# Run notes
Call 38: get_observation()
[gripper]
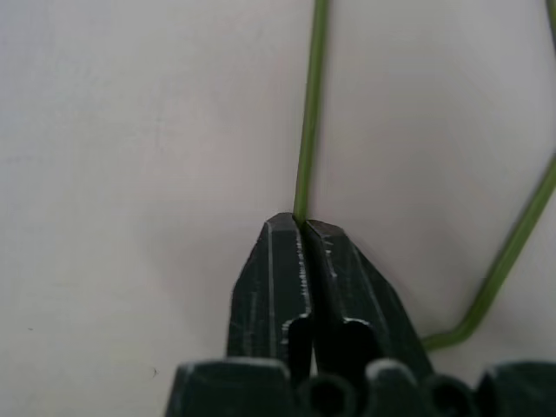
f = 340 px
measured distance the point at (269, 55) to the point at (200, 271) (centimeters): 7
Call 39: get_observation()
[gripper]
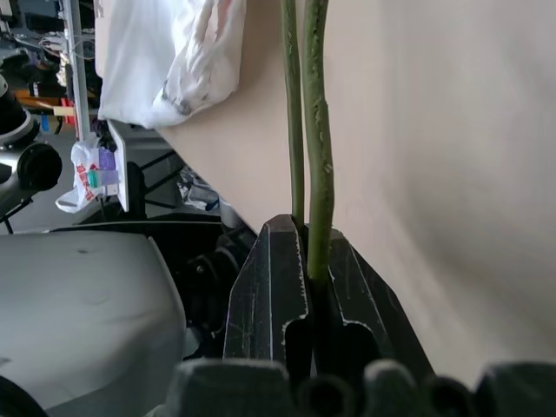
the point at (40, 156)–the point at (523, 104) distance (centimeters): 48
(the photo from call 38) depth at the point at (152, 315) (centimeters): 11
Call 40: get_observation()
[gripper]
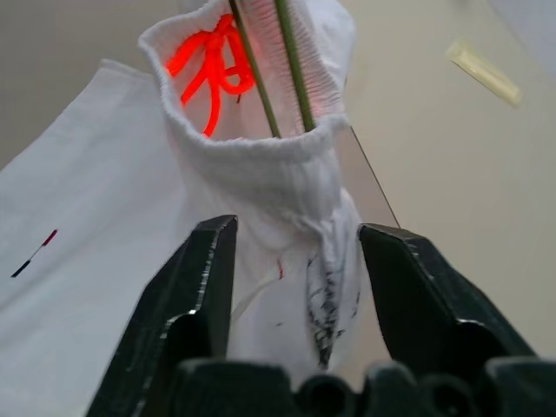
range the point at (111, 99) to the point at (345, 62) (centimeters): 22
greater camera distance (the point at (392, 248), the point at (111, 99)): point at (111, 99)
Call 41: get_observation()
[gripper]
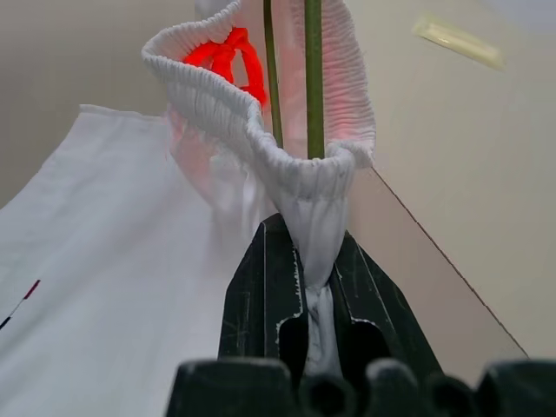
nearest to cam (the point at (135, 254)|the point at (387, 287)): point at (387, 287)
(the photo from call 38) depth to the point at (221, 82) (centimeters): 11
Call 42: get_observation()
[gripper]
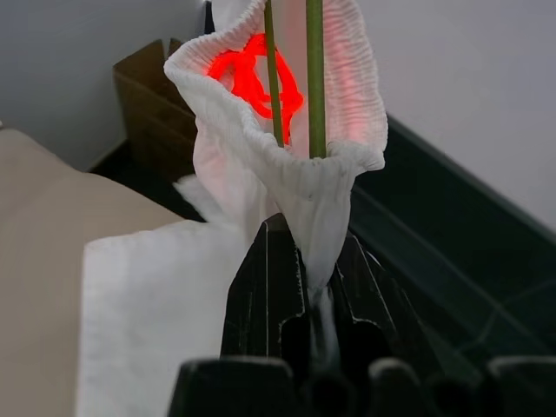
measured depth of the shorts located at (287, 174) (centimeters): 7
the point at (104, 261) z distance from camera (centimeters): 33
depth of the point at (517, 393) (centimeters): 5
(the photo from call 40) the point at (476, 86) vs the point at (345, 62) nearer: point at (345, 62)
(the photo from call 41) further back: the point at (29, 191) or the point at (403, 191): point at (403, 191)
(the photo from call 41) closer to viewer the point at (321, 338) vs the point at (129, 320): point at (321, 338)
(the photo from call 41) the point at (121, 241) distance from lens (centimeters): 23
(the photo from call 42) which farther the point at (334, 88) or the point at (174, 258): point at (174, 258)
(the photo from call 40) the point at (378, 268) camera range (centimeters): 9
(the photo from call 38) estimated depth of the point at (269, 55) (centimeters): 10
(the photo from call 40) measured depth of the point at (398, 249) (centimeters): 8
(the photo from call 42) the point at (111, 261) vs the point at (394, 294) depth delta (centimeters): 26
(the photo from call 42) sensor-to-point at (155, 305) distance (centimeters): 31
